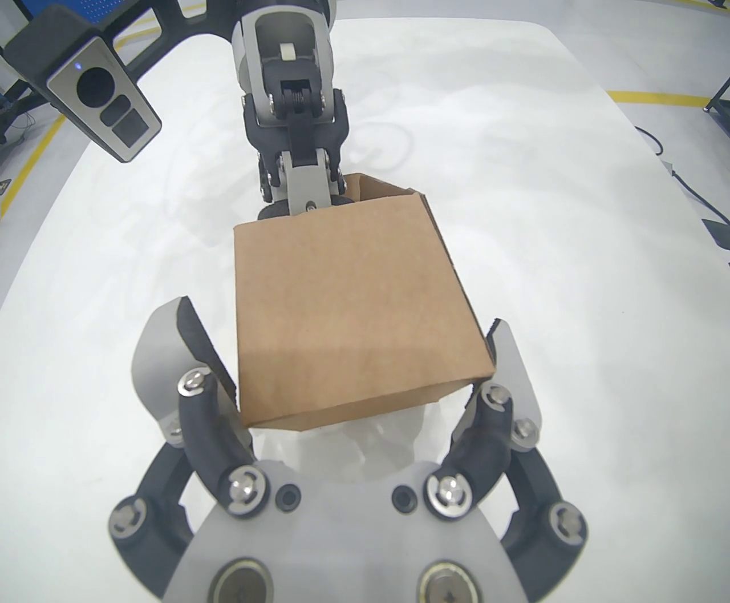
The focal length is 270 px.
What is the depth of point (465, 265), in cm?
19.4
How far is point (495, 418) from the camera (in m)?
0.076
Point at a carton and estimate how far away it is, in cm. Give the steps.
Pixel: (347, 319)
Edge pixels: (236, 322), (456, 274)
Span in pixels = √((456 - 236)² + (322 - 274)²) = 225 px
Real span ≈ 8.3 cm
Depth = focal length × real span / span in pixels = 270 × 8.3 / 225 = 10.0 cm
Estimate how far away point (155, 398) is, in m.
0.077
